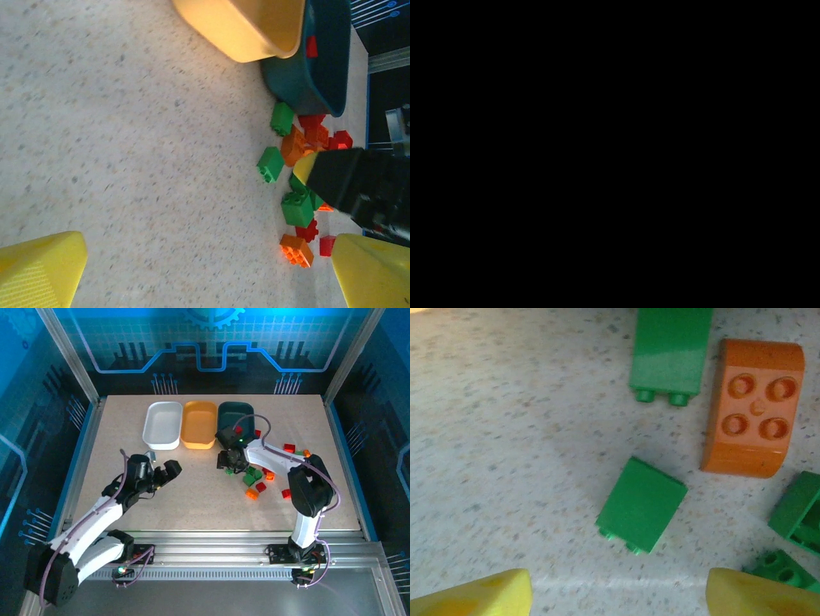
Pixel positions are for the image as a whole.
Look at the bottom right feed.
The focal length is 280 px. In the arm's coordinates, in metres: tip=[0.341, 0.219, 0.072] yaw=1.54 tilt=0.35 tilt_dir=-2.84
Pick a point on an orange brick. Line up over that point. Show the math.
Orange brick: at (752, 406)
Spot straight below the gripper: (628, 538)
Gap right in the picture: about 0.052 m
Gap up in the picture: about 0.062 m
Picture right, in the arm's axes = (cos(yaw), sin(yaw)) = (cos(1.54), sin(1.54)) = (0.031, 1.000)
Picture up, in the arm's axes = (-sin(yaw), cos(yaw)) = (-1.000, 0.031)
Move = gap right * picture right + gap up * picture up = 0.052 * (0.031, 1.000) + 0.062 * (-1.000, 0.031) = (-0.060, 0.054) m
Goal = tip + move = (0.341, 0.219) + (-0.060, 0.054) = (0.281, 0.273) m
Length of the move = sqrt((-0.060)^2 + 0.054^2) = 0.081 m
Lined up before the move (within 0.02 m)? 0.081 >= 0.02, so no
